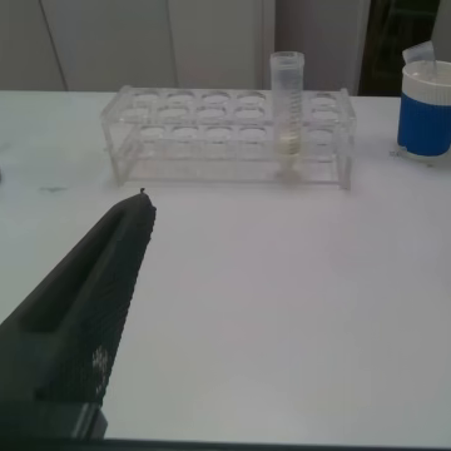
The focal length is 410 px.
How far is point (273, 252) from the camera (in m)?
0.340
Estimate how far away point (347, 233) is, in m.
0.360
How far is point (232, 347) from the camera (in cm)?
27.0
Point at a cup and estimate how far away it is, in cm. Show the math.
Pixel: (436, 89)
Opposite edges: (434, 157), (443, 62)
Span in the image = √((443 - 434)² + (157 - 62)²) = 95 px
Real span ≈ 10.1 cm
Distance from the camera = focal length × real span / span in the image = 410 × 10.1 / 95 = 43.6 cm
